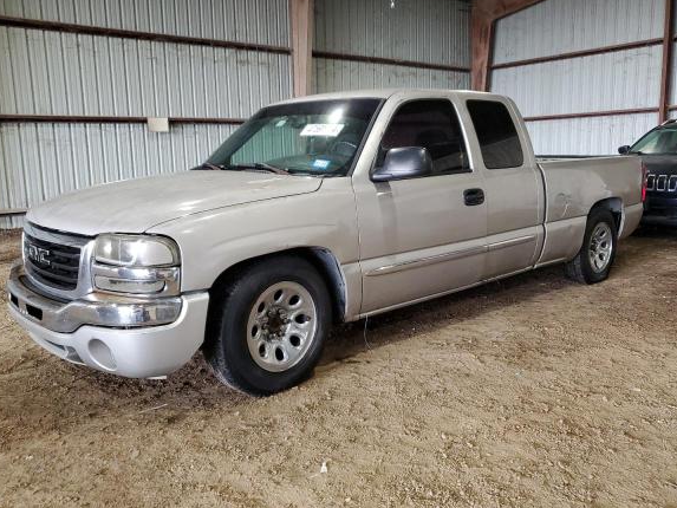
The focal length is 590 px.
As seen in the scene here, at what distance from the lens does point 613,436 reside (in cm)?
292

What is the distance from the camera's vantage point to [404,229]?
3807 mm

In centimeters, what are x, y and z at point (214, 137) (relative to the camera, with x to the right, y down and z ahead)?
(-267, -250, 1257)

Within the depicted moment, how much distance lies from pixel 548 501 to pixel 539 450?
0.40m

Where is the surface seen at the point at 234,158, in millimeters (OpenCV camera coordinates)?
(-761, -696, 4284)

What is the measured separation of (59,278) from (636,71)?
50.1 ft

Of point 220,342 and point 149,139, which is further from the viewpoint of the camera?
point 149,139

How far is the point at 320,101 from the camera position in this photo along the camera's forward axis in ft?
14.0

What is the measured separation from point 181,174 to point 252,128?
0.76 m

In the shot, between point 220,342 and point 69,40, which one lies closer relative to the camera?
point 220,342

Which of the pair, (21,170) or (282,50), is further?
(282,50)

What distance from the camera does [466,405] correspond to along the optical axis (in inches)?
128

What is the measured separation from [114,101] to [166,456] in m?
9.85

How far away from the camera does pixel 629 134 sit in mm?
14930

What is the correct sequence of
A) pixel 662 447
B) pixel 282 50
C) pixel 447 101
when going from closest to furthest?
pixel 662 447 < pixel 447 101 < pixel 282 50

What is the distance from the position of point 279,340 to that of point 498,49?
16.6m

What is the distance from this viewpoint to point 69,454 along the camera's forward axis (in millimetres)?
2778

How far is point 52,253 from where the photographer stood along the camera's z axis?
3.06 metres

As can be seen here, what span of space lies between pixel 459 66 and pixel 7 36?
1226 cm

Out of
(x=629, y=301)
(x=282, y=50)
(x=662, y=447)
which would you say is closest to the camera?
(x=662, y=447)

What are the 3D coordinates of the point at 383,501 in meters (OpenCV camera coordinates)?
(0.18, 1.00, 2.41)

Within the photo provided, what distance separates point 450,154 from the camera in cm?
420

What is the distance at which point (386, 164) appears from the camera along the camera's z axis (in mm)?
3611
